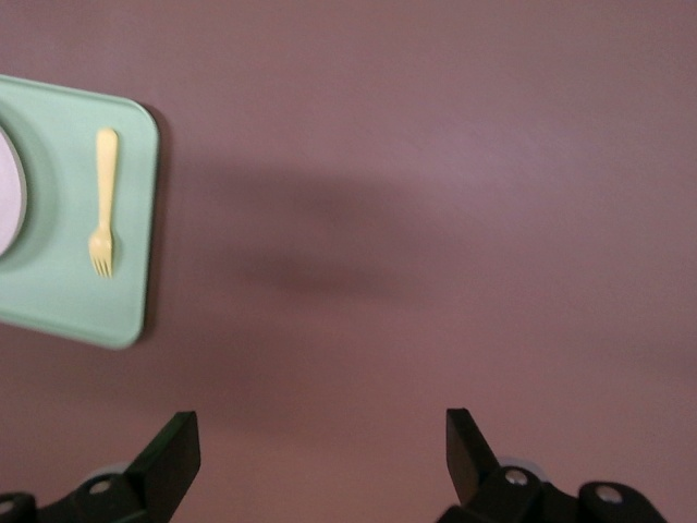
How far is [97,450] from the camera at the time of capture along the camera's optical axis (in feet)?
1.705

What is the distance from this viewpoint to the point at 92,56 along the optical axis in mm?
416

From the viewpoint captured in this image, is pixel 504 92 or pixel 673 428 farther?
pixel 673 428

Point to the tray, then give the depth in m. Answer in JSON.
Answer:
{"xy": [65, 295], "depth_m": 0.475}

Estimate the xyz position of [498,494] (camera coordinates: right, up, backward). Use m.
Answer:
(0.034, -0.054, -0.098)

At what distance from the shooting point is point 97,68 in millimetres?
418

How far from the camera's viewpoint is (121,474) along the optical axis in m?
0.108

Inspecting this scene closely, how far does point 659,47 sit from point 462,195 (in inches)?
7.88

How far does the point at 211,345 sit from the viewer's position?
0.468 meters

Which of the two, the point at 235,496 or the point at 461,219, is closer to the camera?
the point at 461,219

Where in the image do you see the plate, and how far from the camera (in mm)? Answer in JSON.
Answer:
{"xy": [9, 195], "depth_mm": 456}

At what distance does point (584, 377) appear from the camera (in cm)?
42.1

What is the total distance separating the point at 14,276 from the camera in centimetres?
47.8

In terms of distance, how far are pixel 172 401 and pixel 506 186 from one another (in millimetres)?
435

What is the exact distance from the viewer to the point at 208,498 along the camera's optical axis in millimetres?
513

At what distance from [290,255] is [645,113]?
0.349m

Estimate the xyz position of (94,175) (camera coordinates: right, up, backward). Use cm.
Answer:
(-27.1, 9.2, -44.0)

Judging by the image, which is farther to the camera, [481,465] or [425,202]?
[425,202]

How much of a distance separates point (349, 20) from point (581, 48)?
20.4 centimetres
